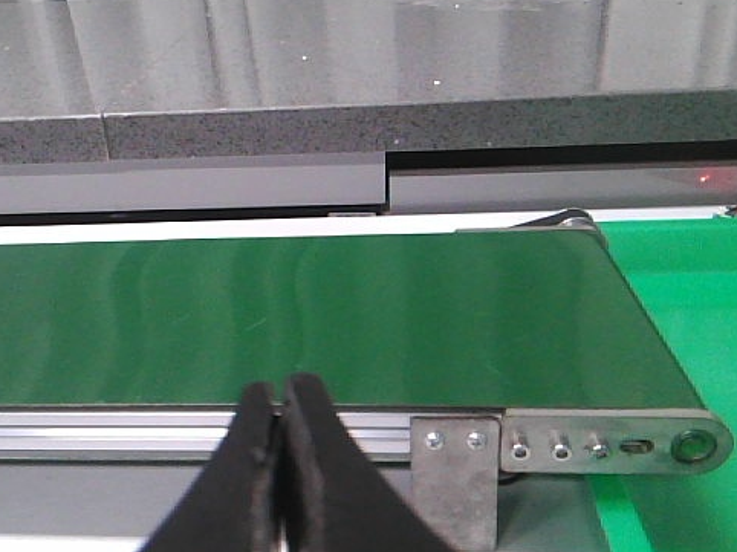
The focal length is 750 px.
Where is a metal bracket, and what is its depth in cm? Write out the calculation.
Pixel: (453, 448)
Endpoints: (413, 483), (497, 483)
Size in the image = 497 - 413 = 84 px
Physical size ≈ 3.2 cm
Distance = focal length · physical size / size in the image = 750 · 3.2 / 84 = 28.6 cm
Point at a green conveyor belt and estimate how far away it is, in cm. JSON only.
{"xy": [691, 540], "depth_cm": 30.7}
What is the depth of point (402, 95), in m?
0.576
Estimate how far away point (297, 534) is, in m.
0.090
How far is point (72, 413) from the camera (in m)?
0.306
